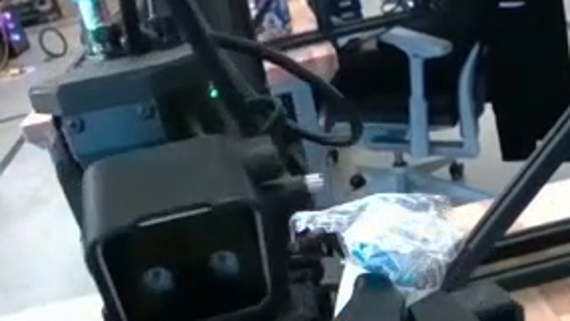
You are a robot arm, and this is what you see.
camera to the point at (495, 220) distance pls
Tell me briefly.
The camera is separated from the point at (495, 220) by 24 inches.
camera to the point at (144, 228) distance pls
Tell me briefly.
The camera is separated from the point at (144, 228) by 7 inches.
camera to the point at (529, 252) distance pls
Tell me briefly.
The camera is separated from the point at (529, 252) by 27 inches.
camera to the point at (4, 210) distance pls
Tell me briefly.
The camera is separated from the point at (4, 210) by 137 inches.
